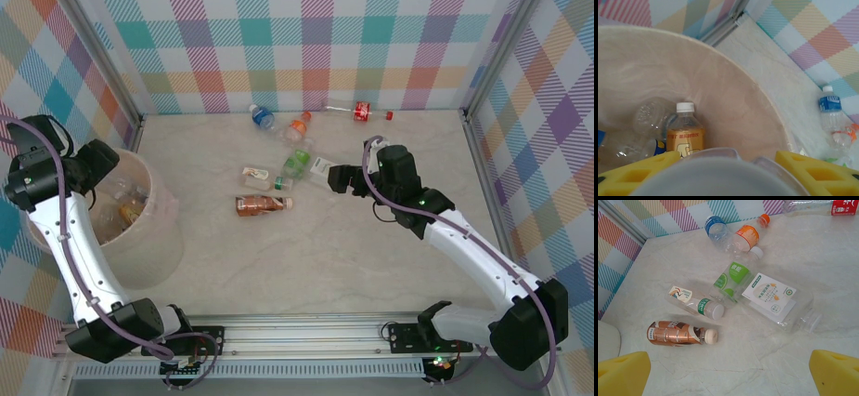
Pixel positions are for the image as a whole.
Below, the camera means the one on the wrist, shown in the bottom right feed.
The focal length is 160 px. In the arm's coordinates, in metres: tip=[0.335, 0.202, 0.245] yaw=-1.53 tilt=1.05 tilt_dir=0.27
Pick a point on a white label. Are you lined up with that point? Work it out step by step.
White label: pixel (773, 300)
Spot straight below the gripper: (780, 383)
Error right in the picture ≈ 0.018 m (measured parallel to the ground, though from here the point appears left of the landing spot)
Error up in the picture ≈ 0.133 m
Picture right, in the arm's axes = (cos(yaw), sin(yaw)) = (cos(-1.53), sin(-1.53)) = (0.041, -0.999)
Picture up, in the arm's axes = (-sin(yaw), cos(yaw)) = (0.999, 0.041)
Move = error right · picture right + error up · picture up = 0.018 · (0.041, -0.999) + 0.133 · (0.999, 0.041) = (0.134, -0.013) m
Goal = tip + move = (0.335, 0.202) + (0.134, -0.013) = (0.469, 0.189) m
Length of the move = √(0.134² + (-0.013)²) = 0.135 m
Lined up (within 0.02 m)? 0.135 ≥ 0.02, so no
